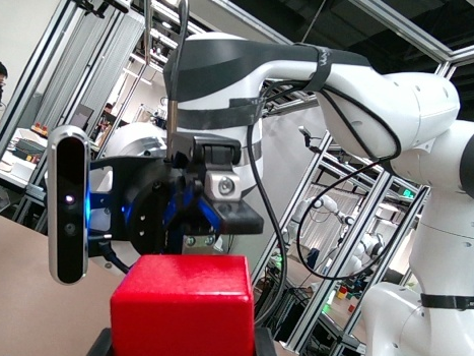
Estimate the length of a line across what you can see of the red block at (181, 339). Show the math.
Real span ≈ 5.0 cm
Edges: (113, 339), (253, 339)
Span in pixels = 253 - 113 = 140 px
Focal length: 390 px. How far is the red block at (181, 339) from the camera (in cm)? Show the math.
Distance from the camera = focal length · real span / span in pixels = 390 · 5.0 / 140 = 13.9 cm
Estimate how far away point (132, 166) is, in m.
0.306
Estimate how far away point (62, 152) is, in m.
0.250
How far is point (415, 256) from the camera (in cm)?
66.7
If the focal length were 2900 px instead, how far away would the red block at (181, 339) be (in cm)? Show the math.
Distance from the camera = focal length · real span / span in pixels = 2900 · 5.0 / 140 = 103.6 cm
